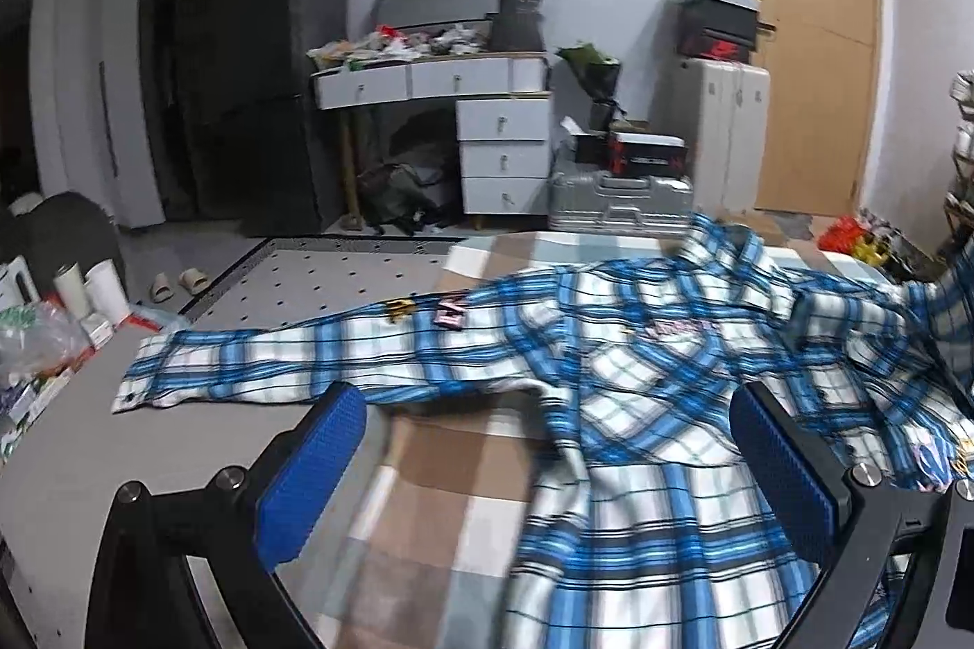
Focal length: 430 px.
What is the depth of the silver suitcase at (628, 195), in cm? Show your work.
Physical span: about 44.6 cm
Edge pixels: (550, 189), (692, 201)
Span in pixels = sqrt((692 - 550)^2 + (201 - 189)^2) = 143 px
Distance = focal length * physical span / span in pixels = 430 * 44.6 / 143 = 134.1 cm
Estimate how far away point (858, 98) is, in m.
1.634
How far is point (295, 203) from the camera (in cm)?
159.3
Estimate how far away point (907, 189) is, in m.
1.498
